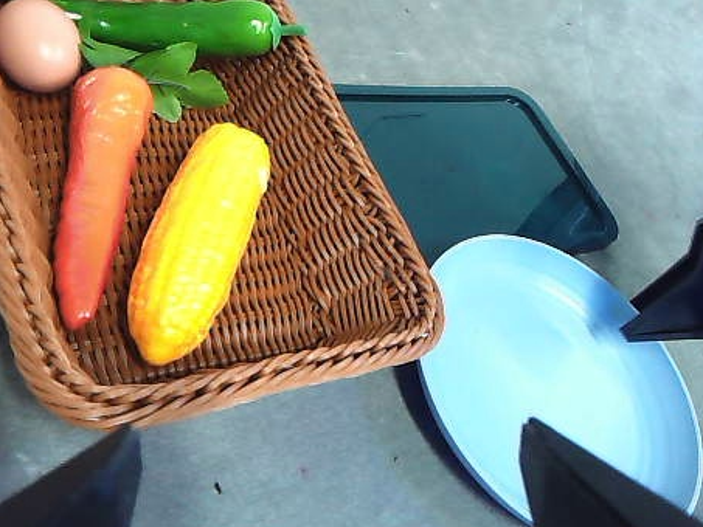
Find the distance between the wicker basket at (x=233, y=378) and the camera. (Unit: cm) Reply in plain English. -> In camera coordinates, the wicker basket at (x=233, y=378) has a depth of 27.5 cm.
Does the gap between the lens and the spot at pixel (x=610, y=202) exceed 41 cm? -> Yes
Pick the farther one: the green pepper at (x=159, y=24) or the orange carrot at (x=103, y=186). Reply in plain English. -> In terms of distance to the camera, between the green pepper at (x=159, y=24) and the orange carrot at (x=103, y=186) the larger belongs to the green pepper.
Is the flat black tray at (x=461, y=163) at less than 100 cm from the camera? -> Yes
